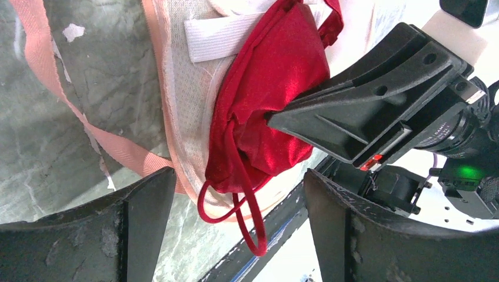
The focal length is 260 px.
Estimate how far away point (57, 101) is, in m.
0.11
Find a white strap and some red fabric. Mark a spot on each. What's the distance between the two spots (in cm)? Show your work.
White strap: pixel (217, 35), depth: about 15.3 cm
Red fabric: pixel (279, 67), depth: about 17.3 cm
Offset across the image: about 4.2 cm
Depth offset = 17.3 - 15.3 = 2.0 cm
Straight-line distance = sqrt(offset across the image^2 + depth offset^2) = sqrt(4.2^2 + 2.0^2) = 4.7 cm
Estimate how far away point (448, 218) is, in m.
0.37
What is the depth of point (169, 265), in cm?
22.3
